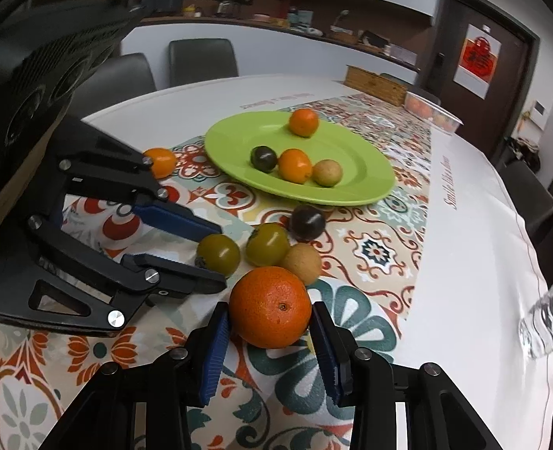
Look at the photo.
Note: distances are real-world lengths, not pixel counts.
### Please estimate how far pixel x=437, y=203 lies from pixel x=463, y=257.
Straight-line distance, pixel x=437, y=203 to pixel x=463, y=257: 3.7 in.

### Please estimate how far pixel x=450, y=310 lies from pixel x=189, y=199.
Straight-line distance, pixel x=450, y=310 to pixel x=189, y=199: 9.7 in.

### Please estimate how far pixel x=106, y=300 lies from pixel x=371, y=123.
Straight-line distance, pixel x=106, y=300 to pixel x=371, y=123: 22.0 in.

